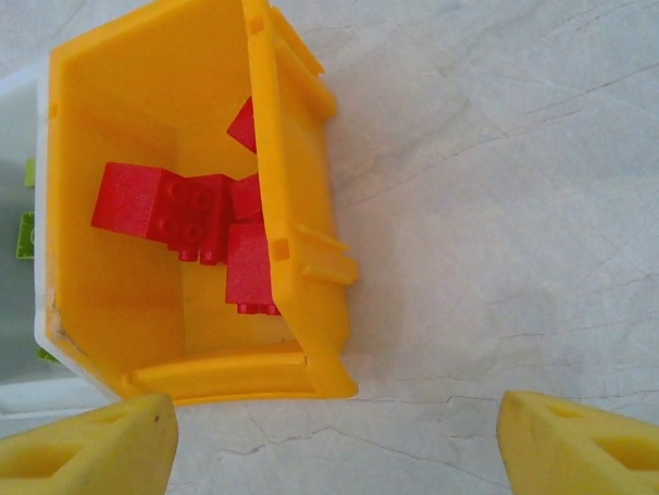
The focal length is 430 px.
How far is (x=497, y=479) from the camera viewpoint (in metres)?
0.180

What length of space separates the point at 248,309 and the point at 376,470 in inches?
3.86

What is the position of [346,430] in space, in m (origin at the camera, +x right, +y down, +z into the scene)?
(0.008, 0.090, 0.209)

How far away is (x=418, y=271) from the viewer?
206 millimetres

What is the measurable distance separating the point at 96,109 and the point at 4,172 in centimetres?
12.1

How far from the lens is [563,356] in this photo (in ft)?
0.582

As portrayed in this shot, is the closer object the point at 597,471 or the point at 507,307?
the point at 597,471

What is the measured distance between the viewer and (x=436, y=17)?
22.1 cm

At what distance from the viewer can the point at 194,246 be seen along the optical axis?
21.1 centimetres

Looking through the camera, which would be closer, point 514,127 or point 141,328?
point 514,127

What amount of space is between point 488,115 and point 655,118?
6.6 cm

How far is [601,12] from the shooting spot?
0.191 metres

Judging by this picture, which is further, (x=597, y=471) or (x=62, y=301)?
(x=62, y=301)

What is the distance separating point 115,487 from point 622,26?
9.57 inches

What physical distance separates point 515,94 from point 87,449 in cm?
21.1

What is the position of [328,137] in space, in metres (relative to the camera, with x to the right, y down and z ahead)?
(0.000, -0.060, 0.235)

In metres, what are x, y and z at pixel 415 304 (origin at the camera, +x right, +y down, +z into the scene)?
(0.041, 0.027, 0.204)

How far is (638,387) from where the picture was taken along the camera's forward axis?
166 millimetres

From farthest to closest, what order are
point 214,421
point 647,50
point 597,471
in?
point 214,421
point 647,50
point 597,471

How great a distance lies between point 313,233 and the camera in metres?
0.161

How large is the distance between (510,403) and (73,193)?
20.1cm

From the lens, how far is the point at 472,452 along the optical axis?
18.6 cm

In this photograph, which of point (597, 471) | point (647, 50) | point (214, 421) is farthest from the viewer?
point (214, 421)
